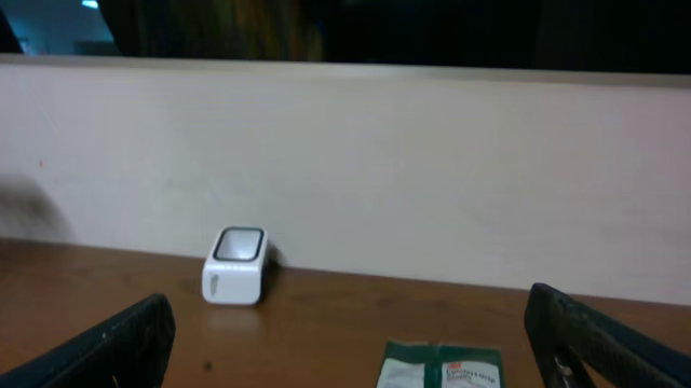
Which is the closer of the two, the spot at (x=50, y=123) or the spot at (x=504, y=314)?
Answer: spot at (x=504, y=314)
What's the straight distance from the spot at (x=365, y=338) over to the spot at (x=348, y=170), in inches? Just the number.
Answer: 10.8
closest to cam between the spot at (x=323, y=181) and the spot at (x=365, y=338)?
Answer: spot at (x=365, y=338)
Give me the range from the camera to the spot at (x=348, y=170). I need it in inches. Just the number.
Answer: 24.1
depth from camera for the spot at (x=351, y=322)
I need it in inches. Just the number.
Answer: 20.2
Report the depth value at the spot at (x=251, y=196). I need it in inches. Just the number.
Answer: 25.5
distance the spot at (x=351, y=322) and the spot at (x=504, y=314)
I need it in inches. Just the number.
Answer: 9.7
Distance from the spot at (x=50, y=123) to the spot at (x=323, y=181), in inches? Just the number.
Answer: 21.1
